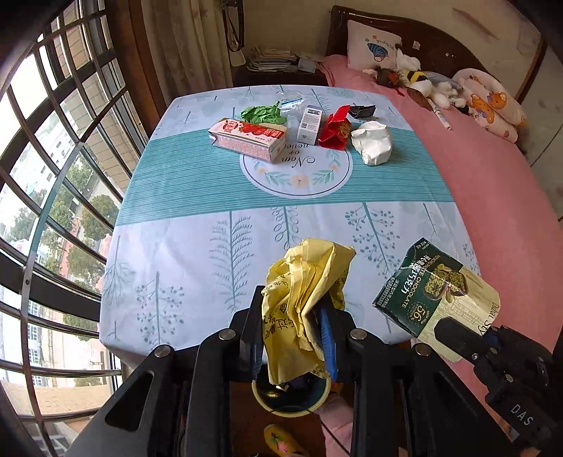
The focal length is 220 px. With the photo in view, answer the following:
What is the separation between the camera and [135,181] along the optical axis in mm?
335

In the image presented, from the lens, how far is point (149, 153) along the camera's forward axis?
1.214 ft

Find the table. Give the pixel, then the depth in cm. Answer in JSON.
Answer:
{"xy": [197, 225], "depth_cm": 30.0}

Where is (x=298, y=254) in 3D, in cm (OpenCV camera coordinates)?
(0.4, 0.7, 10.4)

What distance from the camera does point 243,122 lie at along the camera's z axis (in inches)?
13.80

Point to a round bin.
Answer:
(292, 401)

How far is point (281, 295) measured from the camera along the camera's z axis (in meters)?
0.103

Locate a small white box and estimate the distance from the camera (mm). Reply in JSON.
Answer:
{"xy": [310, 124], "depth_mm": 360}

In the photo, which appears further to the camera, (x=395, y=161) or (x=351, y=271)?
(x=395, y=161)

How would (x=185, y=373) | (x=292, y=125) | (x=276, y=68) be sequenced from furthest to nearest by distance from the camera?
(x=276, y=68), (x=292, y=125), (x=185, y=373)

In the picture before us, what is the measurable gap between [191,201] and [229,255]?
117 mm

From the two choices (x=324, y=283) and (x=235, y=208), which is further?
(x=235, y=208)

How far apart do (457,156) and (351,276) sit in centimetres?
80.6

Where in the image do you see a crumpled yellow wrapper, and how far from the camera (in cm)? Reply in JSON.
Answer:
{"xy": [306, 281], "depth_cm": 9.8}

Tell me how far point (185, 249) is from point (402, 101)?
3.641 ft

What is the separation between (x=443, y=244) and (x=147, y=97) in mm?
1037

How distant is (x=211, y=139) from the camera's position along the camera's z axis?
0.358 meters

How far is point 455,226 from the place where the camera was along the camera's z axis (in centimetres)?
32.3

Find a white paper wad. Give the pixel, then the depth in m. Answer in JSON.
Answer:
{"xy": [373, 142], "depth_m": 0.353}

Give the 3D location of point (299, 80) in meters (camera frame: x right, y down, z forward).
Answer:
(0.051, -0.884, 0.952)

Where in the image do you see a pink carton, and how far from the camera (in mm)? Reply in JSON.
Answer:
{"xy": [248, 139], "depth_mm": 327}

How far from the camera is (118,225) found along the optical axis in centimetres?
29.4

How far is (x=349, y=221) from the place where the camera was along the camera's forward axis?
1.027 feet
